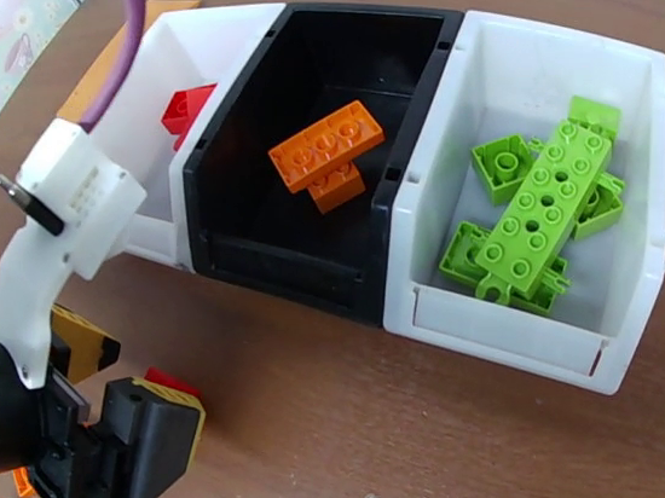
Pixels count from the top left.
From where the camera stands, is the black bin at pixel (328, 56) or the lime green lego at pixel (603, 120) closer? Of the black bin at pixel (328, 56) and the lime green lego at pixel (603, 120), the shallower in depth is the lime green lego.
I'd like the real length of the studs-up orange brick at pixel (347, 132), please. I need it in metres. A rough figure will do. Tip to tip, the studs-up orange brick at pixel (347, 132) measures about 0.06 m.
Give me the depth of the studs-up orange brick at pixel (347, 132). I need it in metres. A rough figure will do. From the viewpoint of this photo, the studs-up orange brick at pixel (347, 132) is 0.29 m away.
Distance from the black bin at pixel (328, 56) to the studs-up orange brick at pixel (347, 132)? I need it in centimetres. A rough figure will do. The studs-up orange brick at pixel (347, 132) and the black bin at pixel (328, 56) are 7 cm apart.
